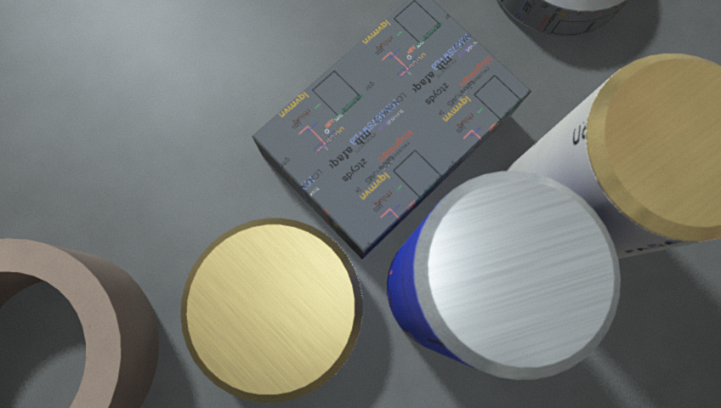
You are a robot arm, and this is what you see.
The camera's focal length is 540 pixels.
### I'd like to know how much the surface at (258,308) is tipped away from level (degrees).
0 deg.

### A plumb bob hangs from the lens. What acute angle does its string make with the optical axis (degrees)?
12 deg.

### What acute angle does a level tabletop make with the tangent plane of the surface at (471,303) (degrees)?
0 deg.

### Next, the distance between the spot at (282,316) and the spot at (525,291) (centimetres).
12.1 centimeters.

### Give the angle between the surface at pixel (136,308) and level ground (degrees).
90 deg.

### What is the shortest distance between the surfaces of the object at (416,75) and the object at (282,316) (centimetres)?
0.6 centimeters.

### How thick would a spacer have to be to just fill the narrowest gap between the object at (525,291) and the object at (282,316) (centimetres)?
1.4 centimeters.

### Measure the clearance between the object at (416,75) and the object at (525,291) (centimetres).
0.9 centimeters.

